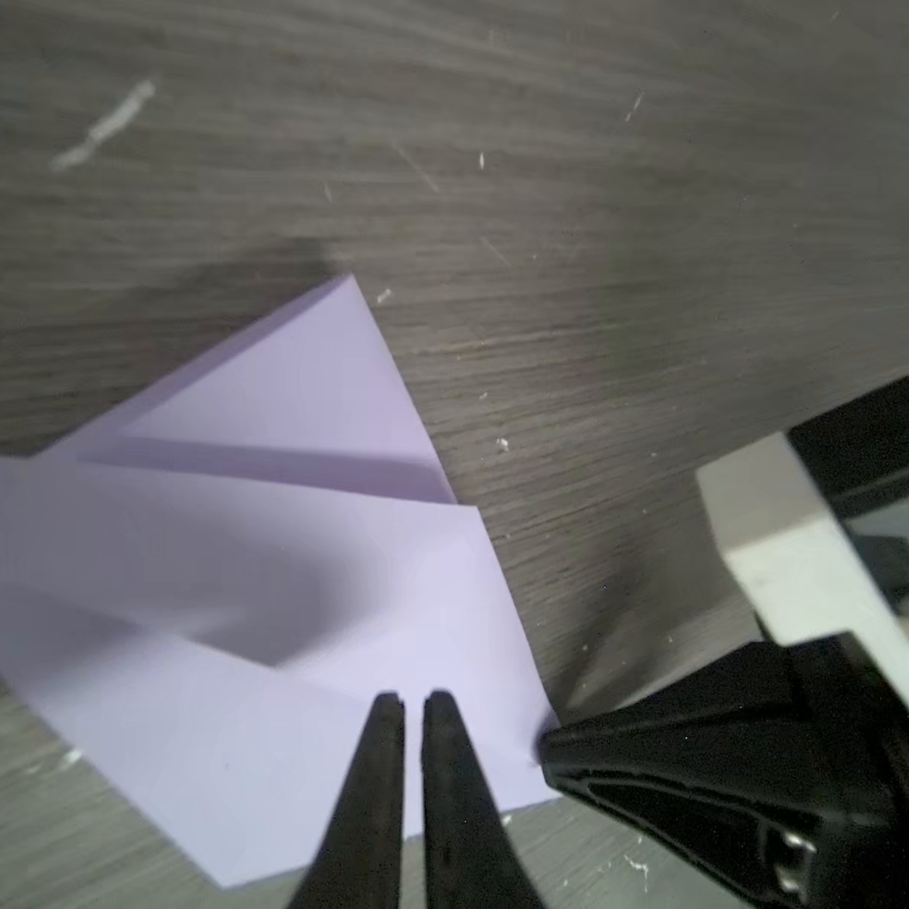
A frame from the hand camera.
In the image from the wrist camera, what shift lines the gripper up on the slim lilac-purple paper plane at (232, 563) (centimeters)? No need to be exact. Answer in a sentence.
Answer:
Correction is 4 centimeters left and 1 centimeter up.
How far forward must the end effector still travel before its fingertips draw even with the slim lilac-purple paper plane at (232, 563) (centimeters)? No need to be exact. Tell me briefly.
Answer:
Around 3 centimeters forward.
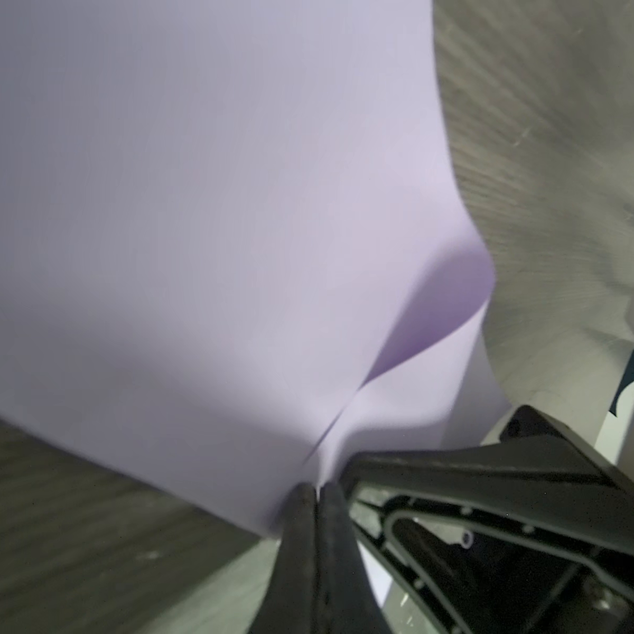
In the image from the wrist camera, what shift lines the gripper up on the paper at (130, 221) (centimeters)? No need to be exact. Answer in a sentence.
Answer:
Correction is 3 centimeters left and 7 centimeters up.
